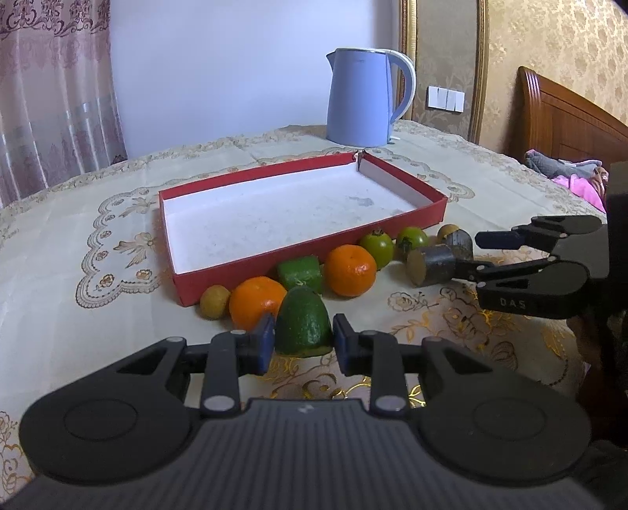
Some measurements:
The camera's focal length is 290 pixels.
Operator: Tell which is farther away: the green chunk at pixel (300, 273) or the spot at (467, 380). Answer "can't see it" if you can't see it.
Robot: The green chunk at pixel (300, 273).
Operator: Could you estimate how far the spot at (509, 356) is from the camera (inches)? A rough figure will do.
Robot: 7 in.
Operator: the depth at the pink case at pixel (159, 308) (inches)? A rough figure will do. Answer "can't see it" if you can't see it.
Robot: can't see it
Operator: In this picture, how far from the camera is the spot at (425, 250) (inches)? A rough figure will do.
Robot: 9 in.
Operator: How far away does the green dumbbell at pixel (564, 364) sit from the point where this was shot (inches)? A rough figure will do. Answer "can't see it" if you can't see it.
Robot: can't see it
